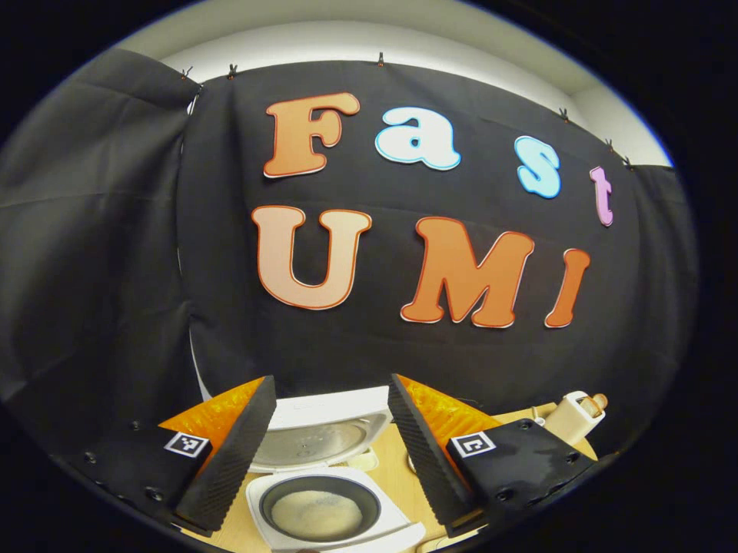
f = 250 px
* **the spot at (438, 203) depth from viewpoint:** 55.7 centimeters
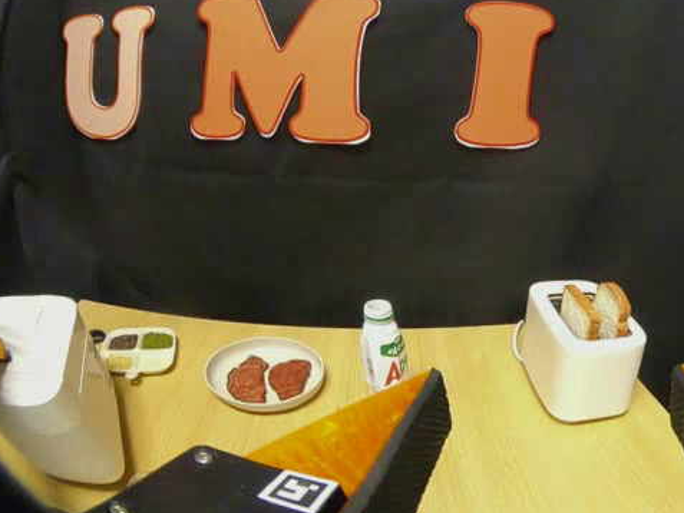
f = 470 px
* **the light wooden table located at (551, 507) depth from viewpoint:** 41.2 centimeters
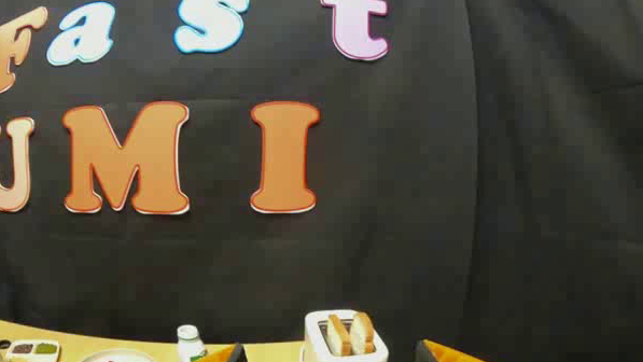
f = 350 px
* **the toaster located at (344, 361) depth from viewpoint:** 46.7 centimeters
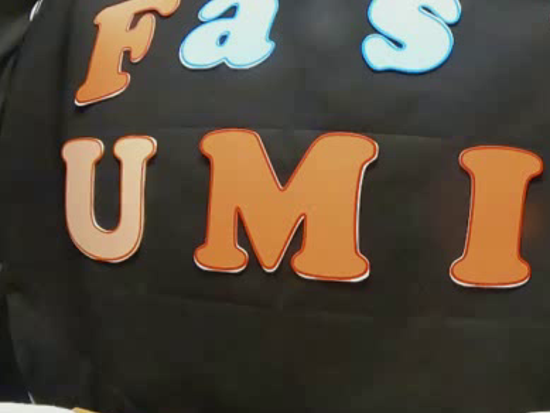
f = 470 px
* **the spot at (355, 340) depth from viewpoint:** 83.2 centimeters
